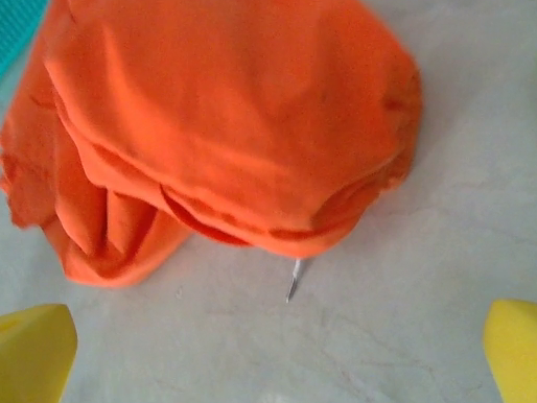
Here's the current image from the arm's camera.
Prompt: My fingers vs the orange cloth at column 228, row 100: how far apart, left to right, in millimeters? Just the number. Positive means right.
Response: -22

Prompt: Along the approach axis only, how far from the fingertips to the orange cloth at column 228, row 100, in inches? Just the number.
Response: 4.7

